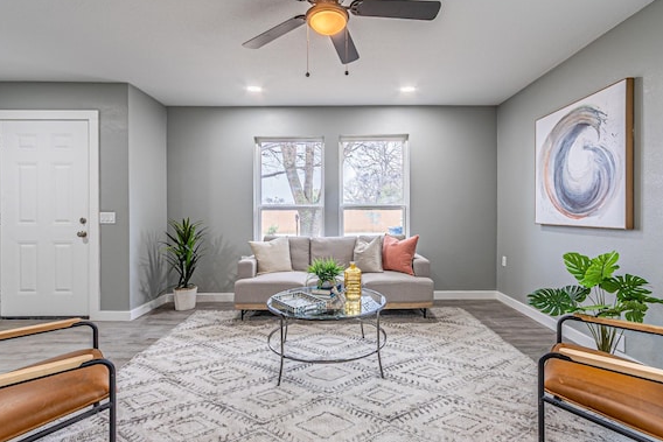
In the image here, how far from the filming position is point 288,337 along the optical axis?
11.0ft

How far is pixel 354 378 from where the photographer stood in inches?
99.4

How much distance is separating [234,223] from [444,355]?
123 inches

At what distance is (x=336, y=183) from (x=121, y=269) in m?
2.70

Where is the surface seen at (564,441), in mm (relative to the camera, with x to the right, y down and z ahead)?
(1183, 1118, 1802)

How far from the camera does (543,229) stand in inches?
143

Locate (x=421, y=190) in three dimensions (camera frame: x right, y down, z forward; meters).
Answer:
(1.21, -0.41, 4.75)

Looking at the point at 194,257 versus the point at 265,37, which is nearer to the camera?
the point at 265,37

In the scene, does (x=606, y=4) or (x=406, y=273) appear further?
(x=406, y=273)

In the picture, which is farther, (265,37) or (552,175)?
(552,175)

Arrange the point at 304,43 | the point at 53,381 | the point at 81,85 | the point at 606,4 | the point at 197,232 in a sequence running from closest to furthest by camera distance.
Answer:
the point at 53,381, the point at 606,4, the point at 304,43, the point at 81,85, the point at 197,232

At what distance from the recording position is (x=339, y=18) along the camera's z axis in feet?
6.54

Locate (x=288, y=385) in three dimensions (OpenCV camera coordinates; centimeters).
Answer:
(-28, 110, 245)

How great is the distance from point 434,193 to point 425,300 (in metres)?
1.54

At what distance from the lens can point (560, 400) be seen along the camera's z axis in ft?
5.52

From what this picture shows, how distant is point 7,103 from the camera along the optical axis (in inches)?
158

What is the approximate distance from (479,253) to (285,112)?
3.21m

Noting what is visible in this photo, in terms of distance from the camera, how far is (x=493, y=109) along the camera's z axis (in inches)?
185

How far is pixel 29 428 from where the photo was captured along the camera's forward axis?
1.47m

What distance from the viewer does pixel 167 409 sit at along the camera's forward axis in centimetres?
219

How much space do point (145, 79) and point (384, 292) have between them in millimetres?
3417

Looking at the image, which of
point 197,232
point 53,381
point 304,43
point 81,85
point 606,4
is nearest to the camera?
point 53,381

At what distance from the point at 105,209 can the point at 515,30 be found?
4.32m
